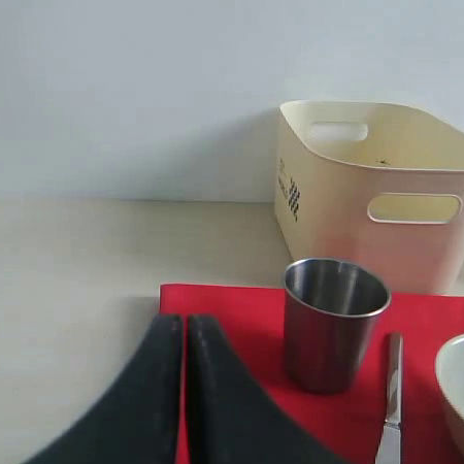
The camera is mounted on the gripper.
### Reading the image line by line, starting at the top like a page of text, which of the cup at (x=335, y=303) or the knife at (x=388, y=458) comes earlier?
the cup

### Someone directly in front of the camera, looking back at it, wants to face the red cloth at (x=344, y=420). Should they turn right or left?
left

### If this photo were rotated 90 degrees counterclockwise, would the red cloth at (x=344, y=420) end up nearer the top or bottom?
top

